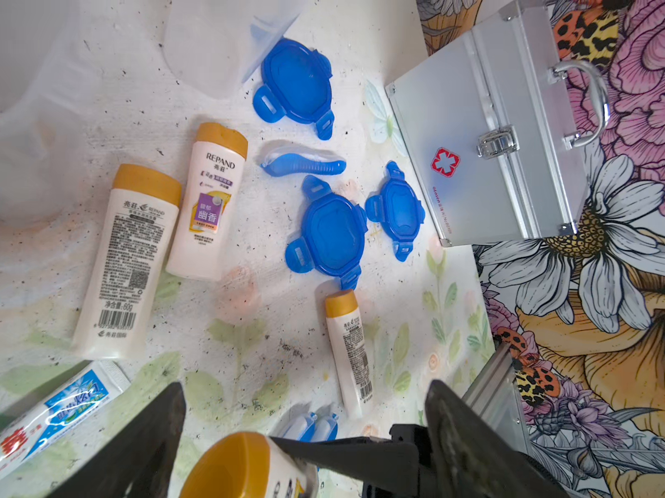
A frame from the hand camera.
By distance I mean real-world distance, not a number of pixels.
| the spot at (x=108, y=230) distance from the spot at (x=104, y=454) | 15.1 cm. |
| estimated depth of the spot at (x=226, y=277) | 23.7 cm. |
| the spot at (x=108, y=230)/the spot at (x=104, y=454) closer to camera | The spot at (x=104, y=454). |
